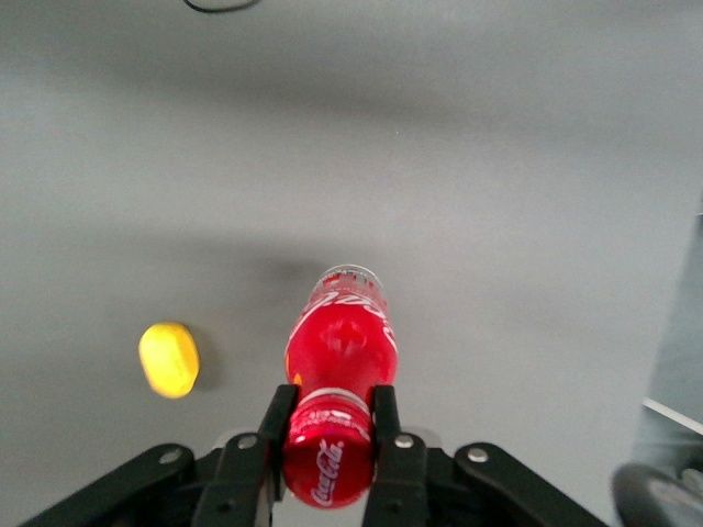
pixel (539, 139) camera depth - 43 centimeters
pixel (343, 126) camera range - 42 centimeters
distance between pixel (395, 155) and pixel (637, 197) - 26 centimeters
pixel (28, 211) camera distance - 43 centimeters
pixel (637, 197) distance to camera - 45 centimeters
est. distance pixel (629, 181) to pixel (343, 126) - 31 centimeters
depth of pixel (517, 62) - 41 centimeters
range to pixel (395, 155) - 43 centimeters
